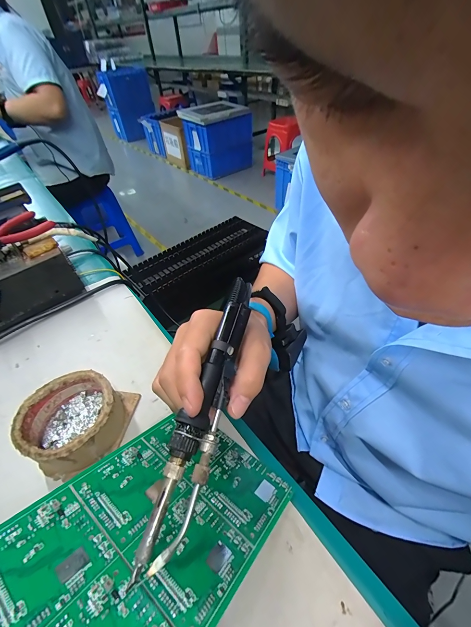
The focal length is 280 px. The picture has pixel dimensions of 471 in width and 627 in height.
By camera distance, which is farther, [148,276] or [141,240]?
[141,240]

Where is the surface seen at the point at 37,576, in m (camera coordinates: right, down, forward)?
(-0.108, 0.144, 0.152)

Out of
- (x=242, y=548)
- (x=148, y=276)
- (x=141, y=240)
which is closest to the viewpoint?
(x=242, y=548)

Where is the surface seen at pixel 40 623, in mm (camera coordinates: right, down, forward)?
(-96, 153, 138)

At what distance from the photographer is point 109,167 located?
1501 millimetres

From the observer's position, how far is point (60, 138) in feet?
4.098

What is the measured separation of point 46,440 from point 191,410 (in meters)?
0.190

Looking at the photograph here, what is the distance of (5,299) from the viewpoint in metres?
0.358

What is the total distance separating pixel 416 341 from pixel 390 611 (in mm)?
182

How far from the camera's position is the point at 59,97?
1.163m

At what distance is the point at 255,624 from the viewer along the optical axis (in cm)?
18.6

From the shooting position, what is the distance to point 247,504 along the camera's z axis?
21.2 cm

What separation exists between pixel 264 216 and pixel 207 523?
7.137 ft

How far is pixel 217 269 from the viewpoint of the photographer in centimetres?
75.8

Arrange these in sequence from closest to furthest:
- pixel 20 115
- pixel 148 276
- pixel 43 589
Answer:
pixel 43 589 < pixel 148 276 < pixel 20 115

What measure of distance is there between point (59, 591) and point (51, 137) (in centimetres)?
158.4

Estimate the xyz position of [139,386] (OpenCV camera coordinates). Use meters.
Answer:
(-0.109, 0.083, 0.316)

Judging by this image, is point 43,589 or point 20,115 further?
point 20,115

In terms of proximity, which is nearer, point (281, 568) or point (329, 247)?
point (281, 568)

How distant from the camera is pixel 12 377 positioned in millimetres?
335

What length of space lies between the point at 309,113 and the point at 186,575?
243 millimetres

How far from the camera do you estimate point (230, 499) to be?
213mm

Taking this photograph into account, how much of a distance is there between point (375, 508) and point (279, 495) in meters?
0.231
